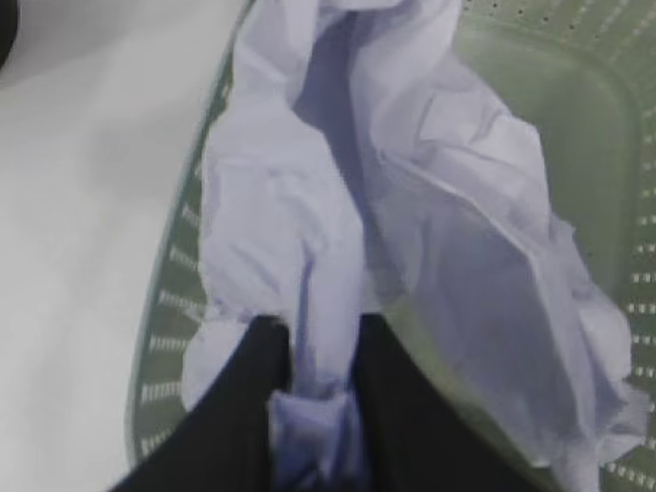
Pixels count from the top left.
**Question:** What distance separates point <569, 215> from the camera in cm? Just the number.
**Answer:** 27.4

**Question:** Range to point <588, 64> in cm? Just the number.
**Answer:** 27.8

**Question:** Say the depth of point <420, 486>. (in cm) Just the number.
**Answer:** 7.3

**Question:** what's the gap in depth from point <256, 491> to point <277, 317>
(in cm) Just the number.
**Answer:** 3.9

**Question:** i need the depth for point <648, 290>
(in cm) Just the number.
**Answer:** 24.2

**Question:** What's the distance to point <621, 250> from the camera position in cm? Just the number.
**Answer:** 25.9

**Question:** How far are point <588, 64> and point <256, 491> from each other in cm? Just the number.
**Answer:** 25.0

